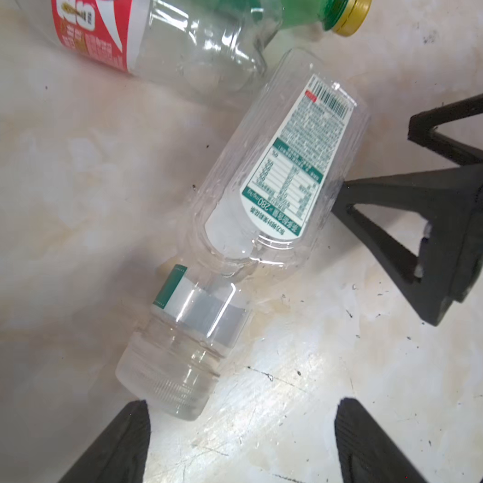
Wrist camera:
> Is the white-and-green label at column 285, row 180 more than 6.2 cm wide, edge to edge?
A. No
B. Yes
A. No
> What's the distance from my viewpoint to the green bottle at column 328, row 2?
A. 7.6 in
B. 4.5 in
A. 7.6 in
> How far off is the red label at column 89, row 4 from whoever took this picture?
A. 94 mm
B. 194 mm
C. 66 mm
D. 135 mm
D. 135 mm
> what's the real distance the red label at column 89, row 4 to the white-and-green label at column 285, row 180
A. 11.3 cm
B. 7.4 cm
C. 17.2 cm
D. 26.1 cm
A. 11.3 cm
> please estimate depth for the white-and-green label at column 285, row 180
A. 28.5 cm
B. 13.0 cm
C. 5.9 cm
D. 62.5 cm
B. 13.0 cm
